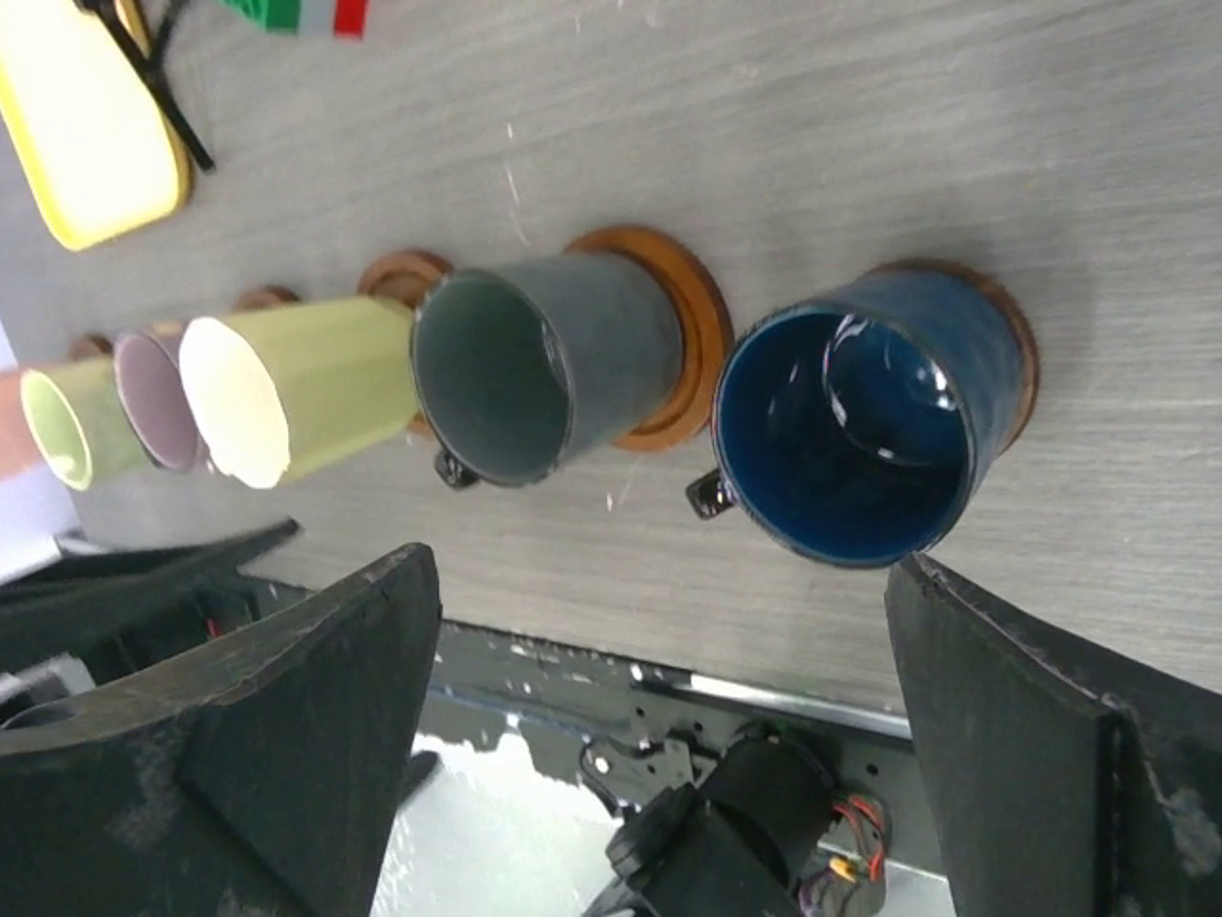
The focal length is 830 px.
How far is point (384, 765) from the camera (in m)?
0.122
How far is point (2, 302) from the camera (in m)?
0.803
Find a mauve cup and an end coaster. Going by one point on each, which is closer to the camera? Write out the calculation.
Mauve cup: pixel (144, 348), depth ~ 49.2 cm
End coaster: pixel (678, 272), depth ~ 36.7 cm
Comparison: 36.7 < 49.2
Closer to the camera: end coaster
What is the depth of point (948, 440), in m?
0.324
